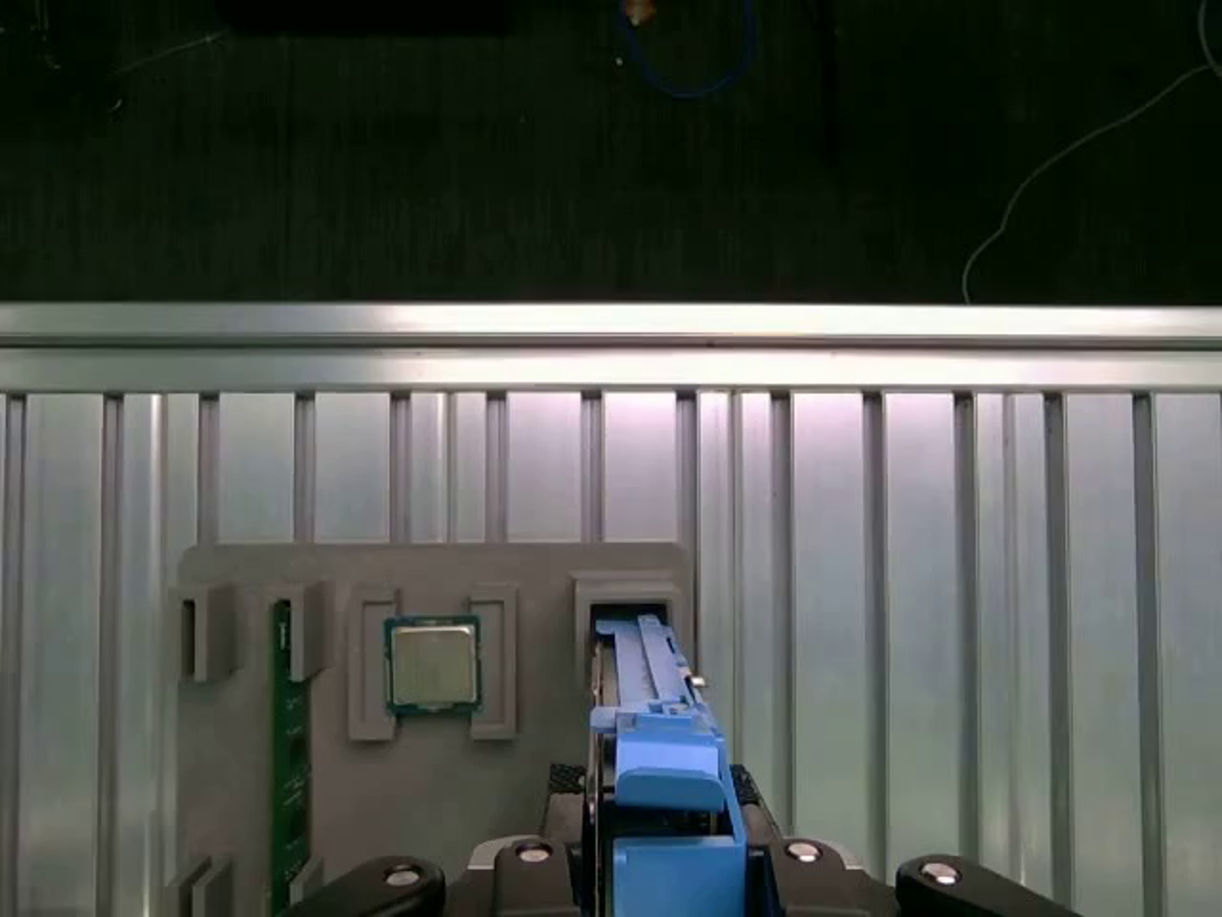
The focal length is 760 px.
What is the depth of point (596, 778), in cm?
13.9
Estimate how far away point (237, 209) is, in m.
1.139
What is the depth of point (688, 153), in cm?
115.7
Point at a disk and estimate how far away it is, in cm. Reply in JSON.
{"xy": [659, 755], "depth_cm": 13.0}
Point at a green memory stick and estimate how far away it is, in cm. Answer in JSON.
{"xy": [293, 747], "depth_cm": 28.7}
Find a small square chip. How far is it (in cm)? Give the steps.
Position in the image: (434, 665)
Edge pixels: (431, 617), (434, 712)
Apparent span = √((434 - 431)² + (712 - 617)²) = 95 px
True span ≈ 3.7 cm
Distance from the camera = focal length · true span / apparent span = 760 · 3.7 / 95 = 29.6 cm
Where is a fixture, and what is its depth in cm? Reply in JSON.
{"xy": [526, 575], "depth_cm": 30.3}
